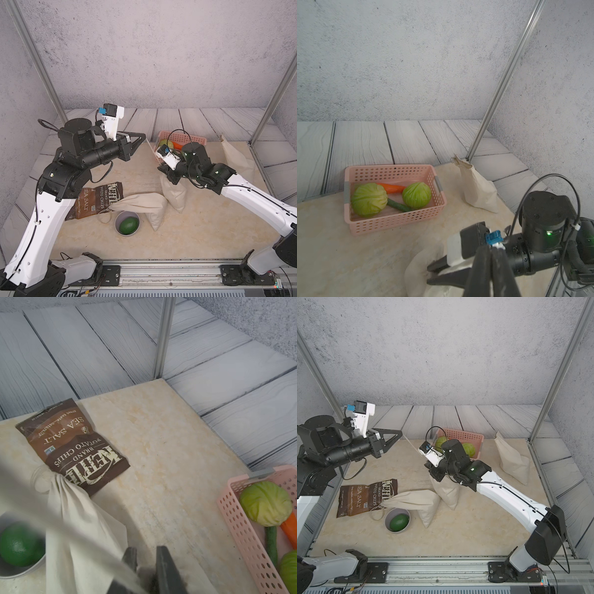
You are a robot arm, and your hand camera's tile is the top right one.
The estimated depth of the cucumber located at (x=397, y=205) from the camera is 63 centimeters.
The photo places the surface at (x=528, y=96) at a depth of 75 centimeters.
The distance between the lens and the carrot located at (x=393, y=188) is 68 centimeters.
